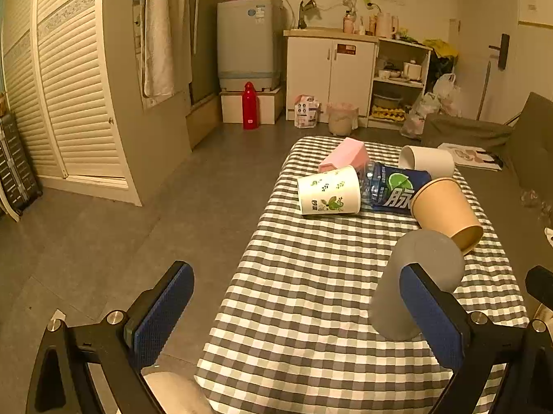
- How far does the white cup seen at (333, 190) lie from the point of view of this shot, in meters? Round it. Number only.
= 0.34
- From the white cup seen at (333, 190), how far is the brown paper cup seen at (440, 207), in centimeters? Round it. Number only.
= 15
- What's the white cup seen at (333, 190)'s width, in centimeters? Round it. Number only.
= 6
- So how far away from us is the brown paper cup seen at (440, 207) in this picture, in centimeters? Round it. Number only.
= 29
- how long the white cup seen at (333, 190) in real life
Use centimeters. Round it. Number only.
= 8
